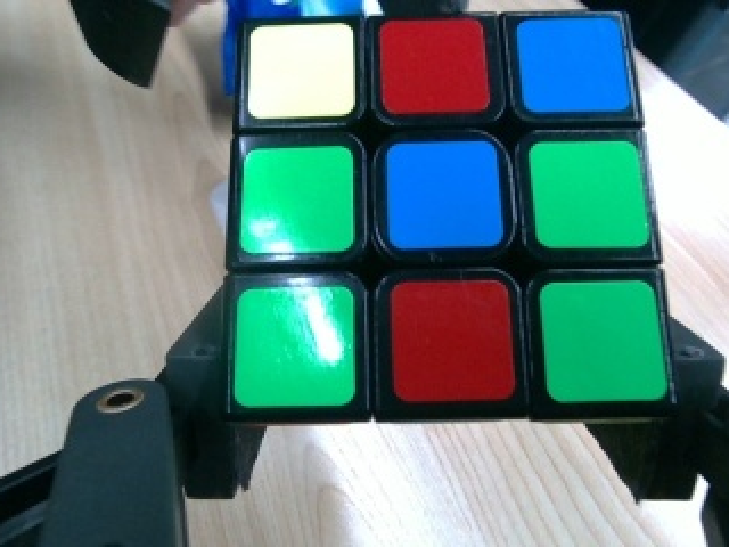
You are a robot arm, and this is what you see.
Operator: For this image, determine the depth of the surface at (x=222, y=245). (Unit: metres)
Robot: 0.231 m
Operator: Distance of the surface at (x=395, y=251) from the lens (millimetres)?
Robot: 72 mm
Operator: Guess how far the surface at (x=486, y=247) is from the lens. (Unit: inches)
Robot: 2.8 in
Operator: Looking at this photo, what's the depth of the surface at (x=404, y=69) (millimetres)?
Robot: 77 mm
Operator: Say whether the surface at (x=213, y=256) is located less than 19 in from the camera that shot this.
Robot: Yes
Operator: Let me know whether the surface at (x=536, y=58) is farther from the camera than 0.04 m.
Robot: Yes
